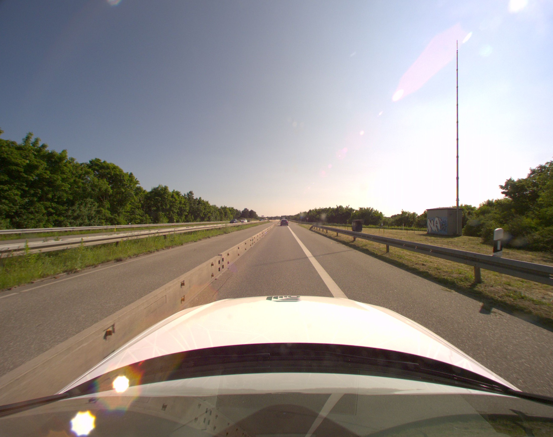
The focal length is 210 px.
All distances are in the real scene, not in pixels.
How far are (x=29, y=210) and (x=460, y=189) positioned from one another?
43049 mm

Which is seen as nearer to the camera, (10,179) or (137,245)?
(137,245)

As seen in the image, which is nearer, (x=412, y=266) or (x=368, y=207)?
(x=412, y=266)

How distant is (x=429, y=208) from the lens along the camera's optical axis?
24.2 metres

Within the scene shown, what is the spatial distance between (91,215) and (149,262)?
27758mm

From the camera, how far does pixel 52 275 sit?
574 cm

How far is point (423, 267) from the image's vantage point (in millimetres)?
6063

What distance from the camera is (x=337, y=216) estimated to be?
65.8 m

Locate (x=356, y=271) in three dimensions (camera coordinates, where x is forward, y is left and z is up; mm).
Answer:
(5874, -2164, -1514)

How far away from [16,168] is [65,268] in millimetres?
20912

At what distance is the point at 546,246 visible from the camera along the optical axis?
10.6 meters

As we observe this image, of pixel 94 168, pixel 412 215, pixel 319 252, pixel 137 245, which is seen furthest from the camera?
pixel 412 215

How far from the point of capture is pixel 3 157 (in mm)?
19513

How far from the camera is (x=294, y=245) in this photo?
12010mm

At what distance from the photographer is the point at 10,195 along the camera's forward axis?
1837 cm

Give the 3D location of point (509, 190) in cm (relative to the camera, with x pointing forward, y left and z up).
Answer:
(1882, -2081, 245)

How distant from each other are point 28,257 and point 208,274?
193 inches

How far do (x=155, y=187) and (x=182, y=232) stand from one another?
35075 millimetres

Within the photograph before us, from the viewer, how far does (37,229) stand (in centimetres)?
1811

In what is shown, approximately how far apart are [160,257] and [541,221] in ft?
71.3

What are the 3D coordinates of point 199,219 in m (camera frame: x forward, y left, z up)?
(62.63, 24.62, -0.69)

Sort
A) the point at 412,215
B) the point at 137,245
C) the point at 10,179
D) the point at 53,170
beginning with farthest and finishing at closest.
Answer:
the point at 412,215 → the point at 53,170 → the point at 10,179 → the point at 137,245

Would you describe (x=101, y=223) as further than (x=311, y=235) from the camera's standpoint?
Yes
